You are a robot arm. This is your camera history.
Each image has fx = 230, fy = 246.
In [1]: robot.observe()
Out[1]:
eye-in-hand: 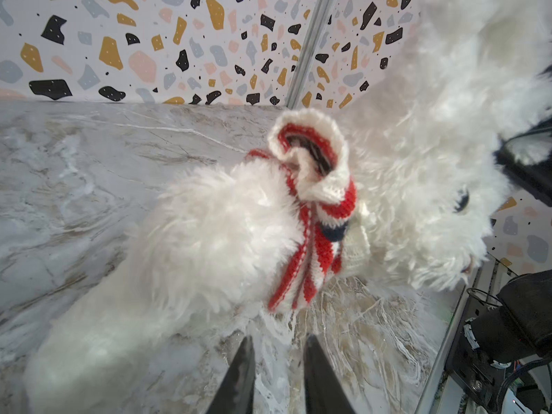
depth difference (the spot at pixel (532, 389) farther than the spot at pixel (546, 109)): 242 mm.
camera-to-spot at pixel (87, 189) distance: 333 mm.
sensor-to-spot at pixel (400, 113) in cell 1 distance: 103 mm.
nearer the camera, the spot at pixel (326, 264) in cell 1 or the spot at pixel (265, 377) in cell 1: The spot at pixel (326, 264) in cell 1.
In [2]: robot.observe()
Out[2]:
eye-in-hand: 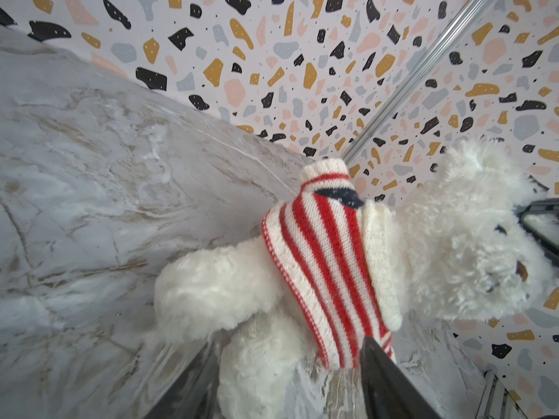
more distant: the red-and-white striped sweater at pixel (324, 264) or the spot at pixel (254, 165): The spot at pixel (254, 165).
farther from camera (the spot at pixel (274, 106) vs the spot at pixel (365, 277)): The spot at pixel (274, 106).
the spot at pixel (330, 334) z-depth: 163 mm.
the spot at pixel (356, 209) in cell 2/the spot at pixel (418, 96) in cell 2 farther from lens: The spot at pixel (418, 96) in cell 2.
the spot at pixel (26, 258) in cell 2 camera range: 196 mm.
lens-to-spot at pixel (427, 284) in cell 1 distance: 115 mm.
